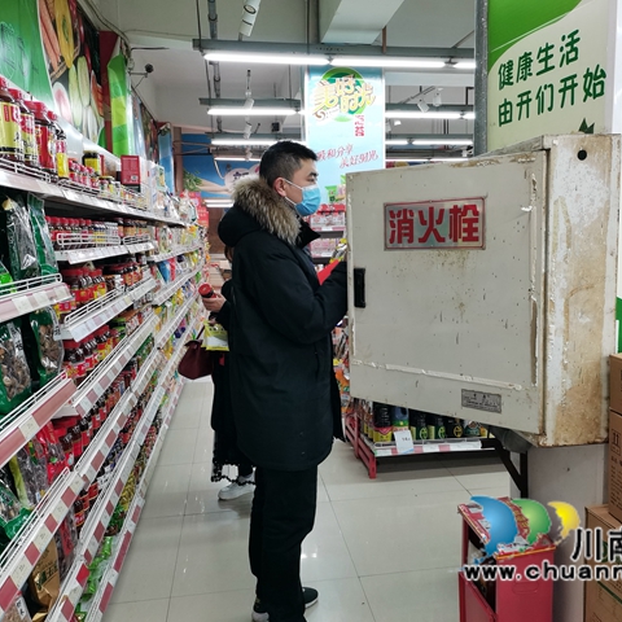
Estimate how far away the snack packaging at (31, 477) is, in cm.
203.5
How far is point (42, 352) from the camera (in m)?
2.16
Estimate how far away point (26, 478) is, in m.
2.00
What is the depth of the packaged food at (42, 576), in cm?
205.4
